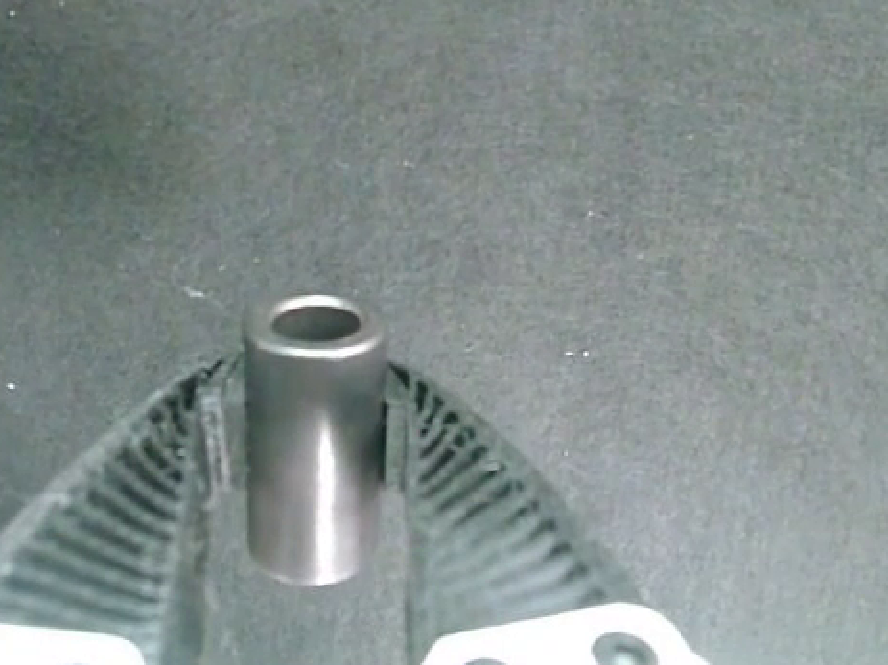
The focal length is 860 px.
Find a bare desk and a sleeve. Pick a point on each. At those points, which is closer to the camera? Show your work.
Bare desk: pixel (631, 68), depth ~ 21.1 cm
Sleeve: pixel (311, 457), depth ~ 12.1 cm
Depths: 12.1 < 21.1
Answer: sleeve
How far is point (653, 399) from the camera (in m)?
0.217
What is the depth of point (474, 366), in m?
0.210
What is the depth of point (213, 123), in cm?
19.7
